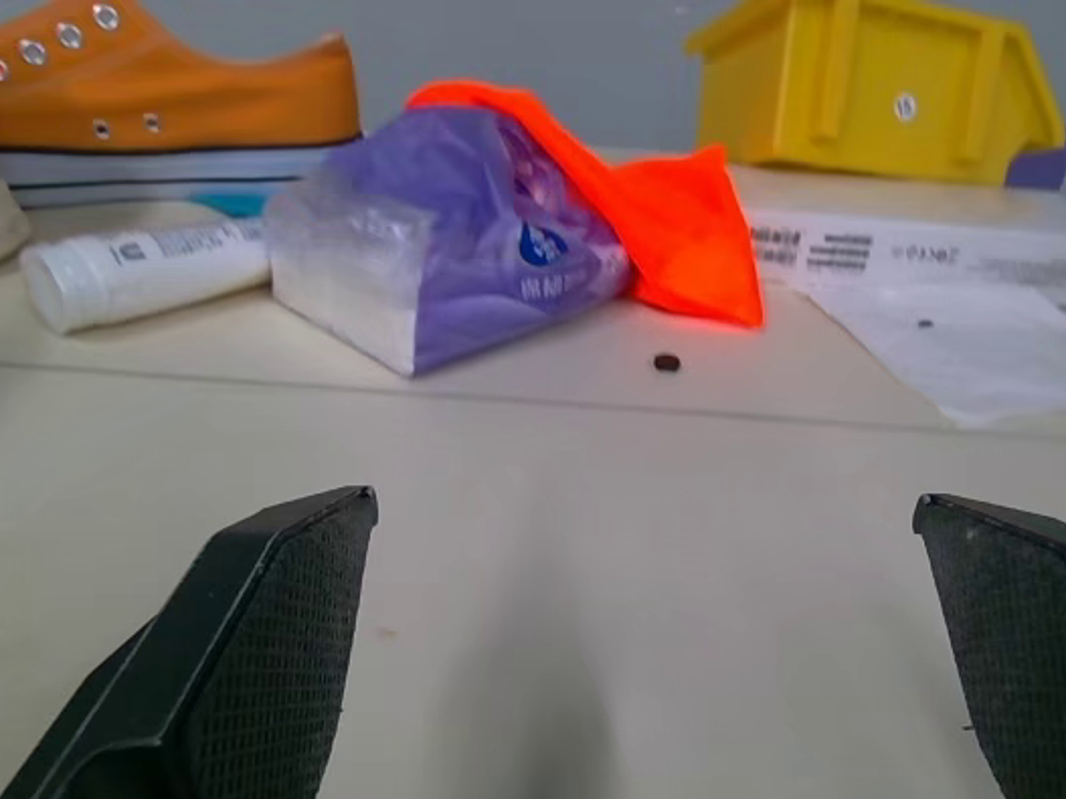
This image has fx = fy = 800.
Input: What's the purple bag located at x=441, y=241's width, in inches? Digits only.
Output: 4.9
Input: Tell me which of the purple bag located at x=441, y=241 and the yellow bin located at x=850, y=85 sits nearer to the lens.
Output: purple bag
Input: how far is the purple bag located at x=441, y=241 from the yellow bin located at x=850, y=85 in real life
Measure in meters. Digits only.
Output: 0.271
